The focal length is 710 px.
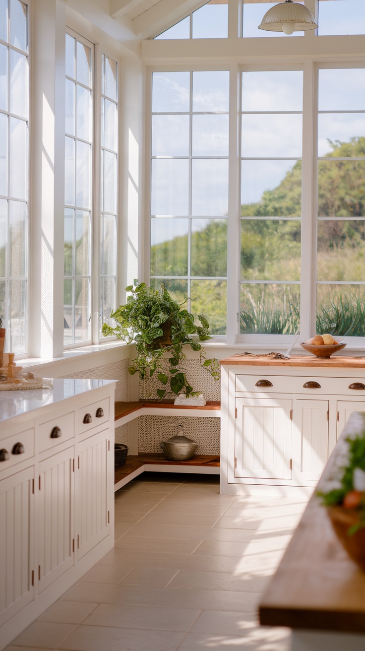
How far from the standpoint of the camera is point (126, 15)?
5.43 meters

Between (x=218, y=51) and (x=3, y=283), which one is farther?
(x=218, y=51)

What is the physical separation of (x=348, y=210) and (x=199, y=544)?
2.92 metres

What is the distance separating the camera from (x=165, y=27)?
18.7ft

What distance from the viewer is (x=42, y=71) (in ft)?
13.8

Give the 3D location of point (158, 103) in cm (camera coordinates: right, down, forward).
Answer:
(-19, -180, 579)

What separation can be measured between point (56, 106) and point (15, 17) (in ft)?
1.73

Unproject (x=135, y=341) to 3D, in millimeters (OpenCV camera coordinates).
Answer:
(-369, 126, 5551)

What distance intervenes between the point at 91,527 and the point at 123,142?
3255mm

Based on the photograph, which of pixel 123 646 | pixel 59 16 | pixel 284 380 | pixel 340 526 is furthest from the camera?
pixel 284 380

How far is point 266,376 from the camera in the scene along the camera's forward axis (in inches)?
198

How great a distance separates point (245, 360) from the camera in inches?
198

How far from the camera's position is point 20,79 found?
4109 mm

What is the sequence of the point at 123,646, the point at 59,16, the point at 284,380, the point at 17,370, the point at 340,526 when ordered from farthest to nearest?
1. the point at 284,380
2. the point at 59,16
3. the point at 17,370
4. the point at 123,646
5. the point at 340,526

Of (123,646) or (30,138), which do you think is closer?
(123,646)

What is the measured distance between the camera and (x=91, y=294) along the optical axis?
516 centimetres

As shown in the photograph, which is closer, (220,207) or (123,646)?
(123,646)

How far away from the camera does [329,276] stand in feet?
18.5

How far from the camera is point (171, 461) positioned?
5484 mm

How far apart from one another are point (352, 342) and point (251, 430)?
116 cm

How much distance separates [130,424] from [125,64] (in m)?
2.89

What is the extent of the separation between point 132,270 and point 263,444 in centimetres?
176

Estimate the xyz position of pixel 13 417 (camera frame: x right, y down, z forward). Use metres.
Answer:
(-0.64, 0.35, 2.68)
